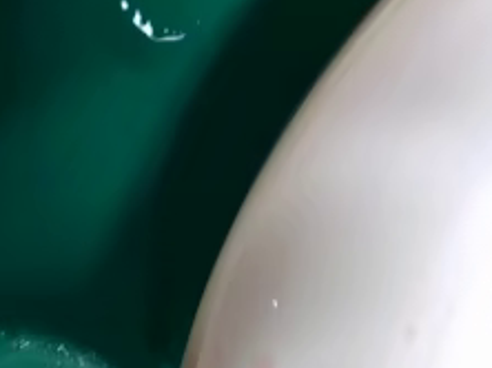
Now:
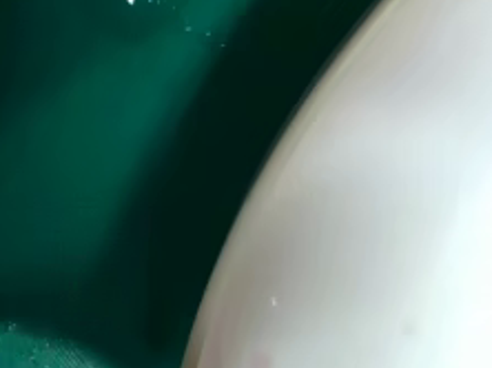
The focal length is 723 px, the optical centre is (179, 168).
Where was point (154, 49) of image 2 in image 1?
[167, 77]
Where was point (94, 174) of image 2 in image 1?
[106, 197]
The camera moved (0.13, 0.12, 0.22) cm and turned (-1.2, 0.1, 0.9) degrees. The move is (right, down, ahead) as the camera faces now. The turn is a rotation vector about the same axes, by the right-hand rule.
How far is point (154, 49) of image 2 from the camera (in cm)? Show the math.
Same point in image 1: (167, 77)
Lens distortion: small
With the camera's turn undone = (167, 77) rotated by (1.2, -0.1, -0.9) degrees = (164, 62)
Shift in y = 62 - 49 = 13 px
Pixels from centre = 62 - 168 = -106 px
Depth = (focal length * move down - pixels from centre * move ahead) / shift = (723 * 0.12 - (-106) * 0.22) / 13 = (86.76 - (-23.32)) / 13 = 110.08 / 13 = 8.5 cm
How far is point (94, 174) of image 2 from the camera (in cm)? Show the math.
Same point in image 1: (106, 197)
Lens distortion: small
With the camera's turn undone = (106, 197) rotated by (1.2, -0.1, -0.9) degrees = (105, 183)
Shift in x = 105 - 94 = 11 px
Pixels from centre = 105 - 179 = -74 px
Depth = (focal length * move right - pixels from centre * move ahead) / shift = (723 * 0.13 - (-74) * 0.22) / 11 = (93.99 - (-16.28)) / 11 = 110.27 / 11 = 10.0 cm
